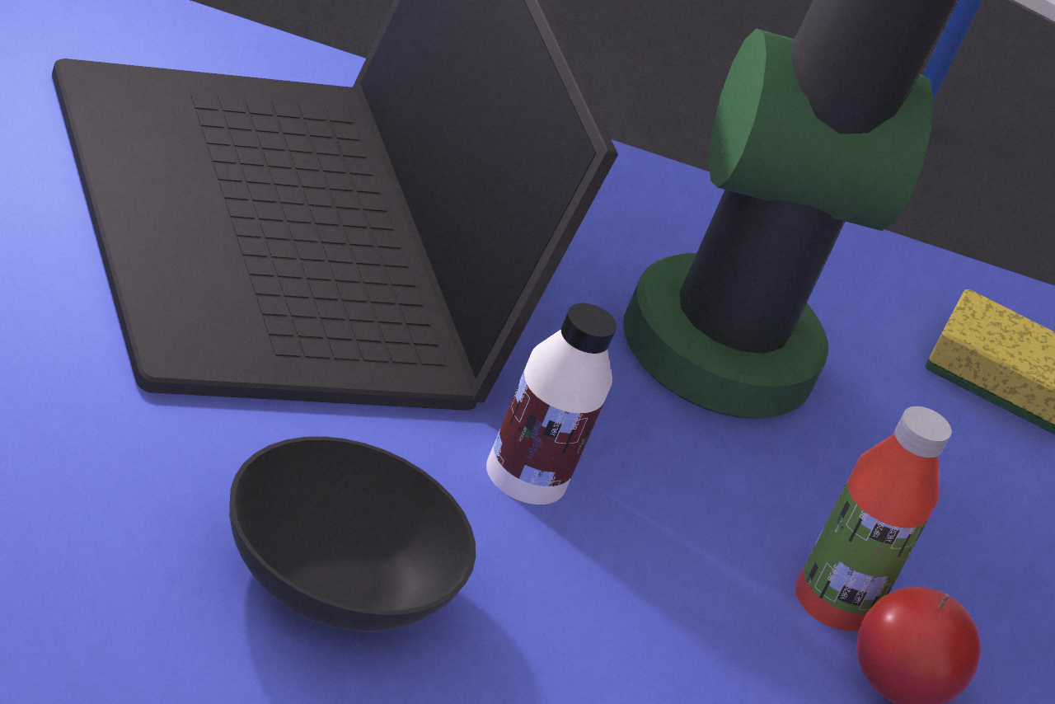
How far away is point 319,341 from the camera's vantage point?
6.210ft

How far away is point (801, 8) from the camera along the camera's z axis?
4238 mm

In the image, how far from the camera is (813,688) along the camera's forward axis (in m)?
1.810

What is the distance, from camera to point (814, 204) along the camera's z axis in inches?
75.35

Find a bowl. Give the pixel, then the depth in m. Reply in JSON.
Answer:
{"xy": [349, 533], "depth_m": 1.778}

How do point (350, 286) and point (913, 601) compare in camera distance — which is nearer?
point (913, 601)

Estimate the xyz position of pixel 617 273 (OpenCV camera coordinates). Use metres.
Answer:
(0.060, -0.053, 2.074)

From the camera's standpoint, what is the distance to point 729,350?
1.983 m

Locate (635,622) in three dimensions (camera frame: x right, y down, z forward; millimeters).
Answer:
(63, 157, 1805)

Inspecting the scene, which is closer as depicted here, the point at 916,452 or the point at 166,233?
the point at 916,452

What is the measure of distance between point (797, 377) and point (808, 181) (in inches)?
5.99

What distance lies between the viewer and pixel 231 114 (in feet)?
6.726

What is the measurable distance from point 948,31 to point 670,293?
2040 millimetres

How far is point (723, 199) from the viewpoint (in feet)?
6.445

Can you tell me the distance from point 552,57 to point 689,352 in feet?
0.726

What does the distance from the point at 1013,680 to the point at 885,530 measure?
5.57 inches

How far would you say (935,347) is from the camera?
6.860ft

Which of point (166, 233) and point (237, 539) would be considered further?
point (166, 233)
